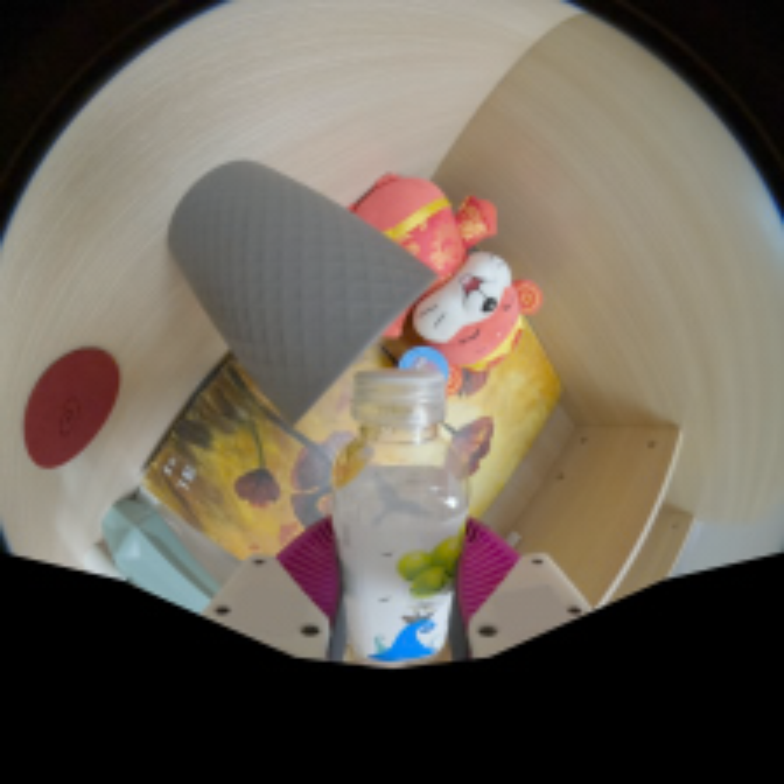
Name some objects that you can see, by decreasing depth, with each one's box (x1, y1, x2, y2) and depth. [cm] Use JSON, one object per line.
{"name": "wooden shelf", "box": [511, 427, 682, 606], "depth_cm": 36.6}
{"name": "yellow floral placemat", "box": [144, 322, 560, 560], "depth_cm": 28.4}
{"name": "gray textured cup", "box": [168, 161, 434, 424], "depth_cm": 8.4}

